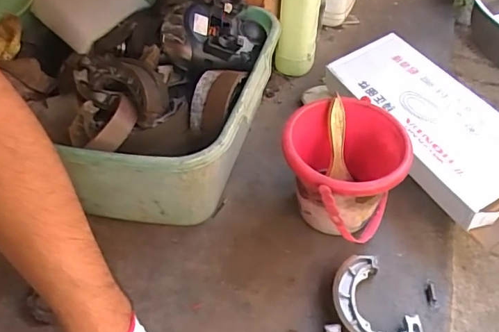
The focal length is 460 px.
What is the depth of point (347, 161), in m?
0.512
